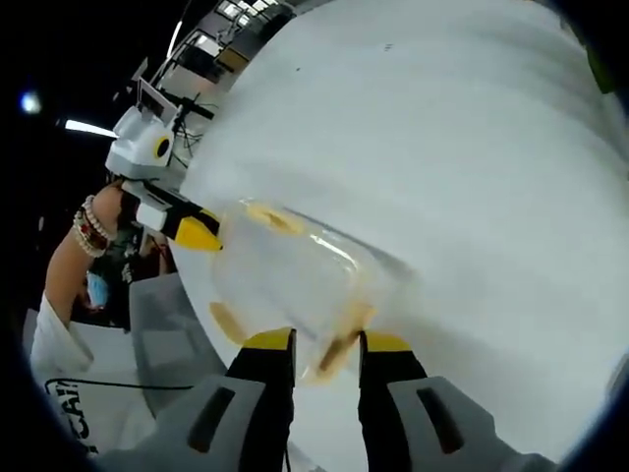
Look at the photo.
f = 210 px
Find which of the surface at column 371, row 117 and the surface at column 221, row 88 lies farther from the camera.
The surface at column 221, row 88

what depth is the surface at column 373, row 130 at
21 centimetres

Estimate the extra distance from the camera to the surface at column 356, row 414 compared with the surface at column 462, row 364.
4 centimetres

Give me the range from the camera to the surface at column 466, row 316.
13 centimetres

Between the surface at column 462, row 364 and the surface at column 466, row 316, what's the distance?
4 centimetres

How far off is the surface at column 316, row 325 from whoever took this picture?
20 centimetres

